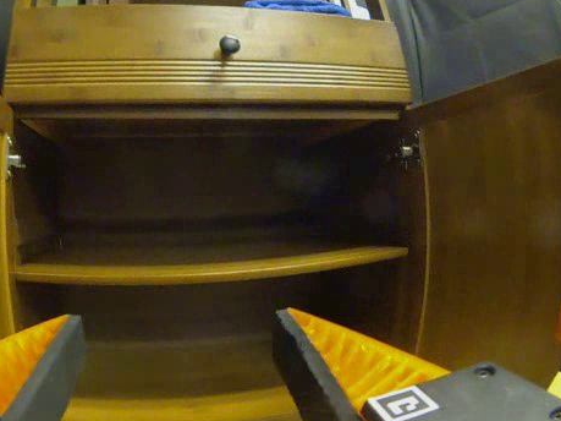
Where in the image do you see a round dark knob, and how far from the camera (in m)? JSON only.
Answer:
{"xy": [229, 45], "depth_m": 0.436}

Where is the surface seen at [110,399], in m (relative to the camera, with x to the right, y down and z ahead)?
(-0.244, 0.374, 0.542)

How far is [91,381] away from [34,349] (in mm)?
612

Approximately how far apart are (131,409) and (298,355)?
0.549 metres

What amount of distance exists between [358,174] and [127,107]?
1.419ft

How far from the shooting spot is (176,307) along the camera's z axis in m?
0.786

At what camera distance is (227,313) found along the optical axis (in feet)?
2.711

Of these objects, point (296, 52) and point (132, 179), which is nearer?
point (296, 52)

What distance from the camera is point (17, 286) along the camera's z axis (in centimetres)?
39.2

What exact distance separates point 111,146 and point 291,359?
2.293ft

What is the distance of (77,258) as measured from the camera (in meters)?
0.503

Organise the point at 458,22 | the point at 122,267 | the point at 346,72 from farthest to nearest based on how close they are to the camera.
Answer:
the point at 458,22
the point at 346,72
the point at 122,267

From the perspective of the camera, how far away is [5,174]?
0.357 metres

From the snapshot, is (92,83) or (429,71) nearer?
(92,83)

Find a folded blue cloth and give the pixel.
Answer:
[298, 5]

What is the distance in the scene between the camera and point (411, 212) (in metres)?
0.557

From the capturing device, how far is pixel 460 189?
1.575 ft

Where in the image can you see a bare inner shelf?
(204, 260)

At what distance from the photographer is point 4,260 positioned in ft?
1.164

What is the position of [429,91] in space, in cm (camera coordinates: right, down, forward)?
(55.6, -43.9, 127.8)
